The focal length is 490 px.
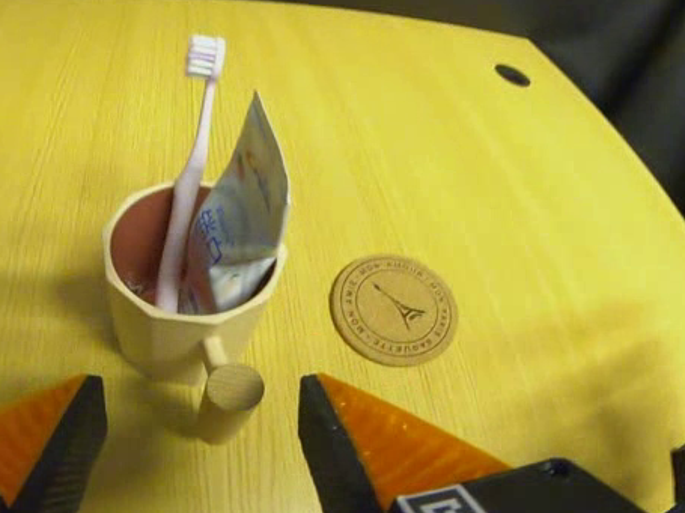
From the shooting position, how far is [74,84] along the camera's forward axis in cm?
35.6

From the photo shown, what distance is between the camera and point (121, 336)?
0.726ft

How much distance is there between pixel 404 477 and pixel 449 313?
0.795 ft

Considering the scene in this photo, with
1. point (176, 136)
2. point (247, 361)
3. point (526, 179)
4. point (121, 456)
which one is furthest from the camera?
point (526, 179)

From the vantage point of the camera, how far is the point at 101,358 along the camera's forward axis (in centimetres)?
24.2

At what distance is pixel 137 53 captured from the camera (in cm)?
40.7

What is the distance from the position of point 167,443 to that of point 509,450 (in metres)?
0.213

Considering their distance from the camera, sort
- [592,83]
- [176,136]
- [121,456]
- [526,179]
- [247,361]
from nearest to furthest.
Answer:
[121,456], [247,361], [176,136], [526,179], [592,83]

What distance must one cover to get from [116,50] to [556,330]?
0.497m

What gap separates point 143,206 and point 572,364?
1.083ft

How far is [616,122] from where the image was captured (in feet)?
2.518

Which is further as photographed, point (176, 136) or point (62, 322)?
point (176, 136)

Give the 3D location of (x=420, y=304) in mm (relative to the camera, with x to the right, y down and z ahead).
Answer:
(55, 38, 333)

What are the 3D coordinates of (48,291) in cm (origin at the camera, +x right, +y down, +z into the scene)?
(-17.3, 3.0, 25.2)

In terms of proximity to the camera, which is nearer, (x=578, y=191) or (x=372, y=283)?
(x=372, y=283)

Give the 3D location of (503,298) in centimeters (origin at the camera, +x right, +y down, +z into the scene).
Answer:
(12.5, 4.0, 35.9)

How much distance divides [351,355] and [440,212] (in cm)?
16.2

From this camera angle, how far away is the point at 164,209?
20.8 centimetres

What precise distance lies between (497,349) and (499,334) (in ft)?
0.045

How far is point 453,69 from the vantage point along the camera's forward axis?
0.548 meters

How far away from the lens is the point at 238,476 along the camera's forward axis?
0.232 meters

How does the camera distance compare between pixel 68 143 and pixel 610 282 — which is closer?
pixel 68 143

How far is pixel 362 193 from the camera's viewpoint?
381 millimetres
